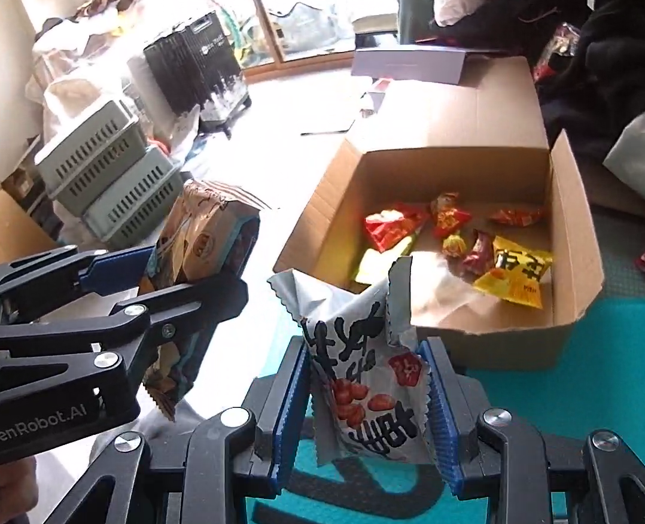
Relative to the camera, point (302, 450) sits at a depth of 32.1 centimetres.
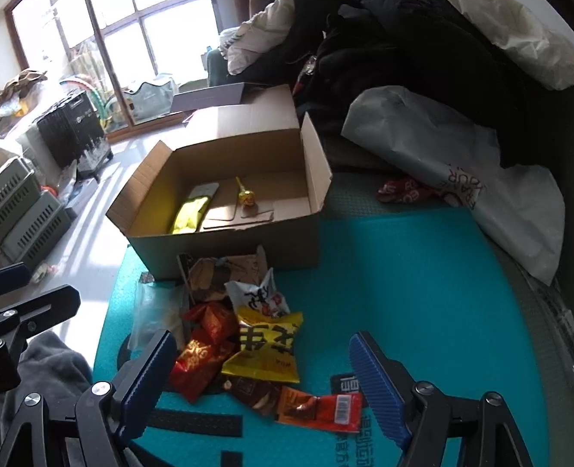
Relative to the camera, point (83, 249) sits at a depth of 101.3 centimetres.
